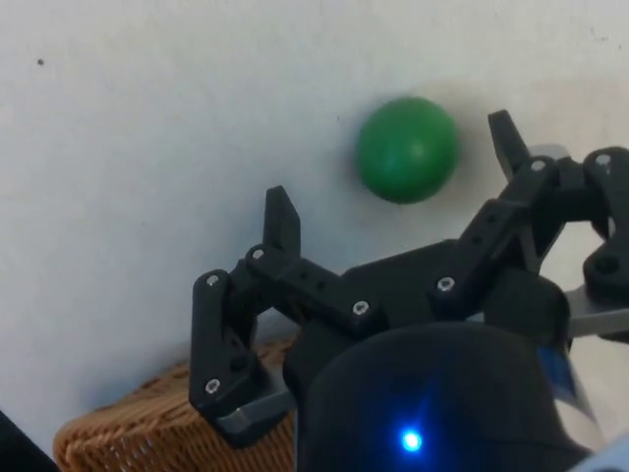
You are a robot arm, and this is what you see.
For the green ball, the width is 0.040 m.
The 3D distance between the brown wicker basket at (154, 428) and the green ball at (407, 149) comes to 0.185 m.
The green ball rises 0.042 m from the table.
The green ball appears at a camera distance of 0.231 m.
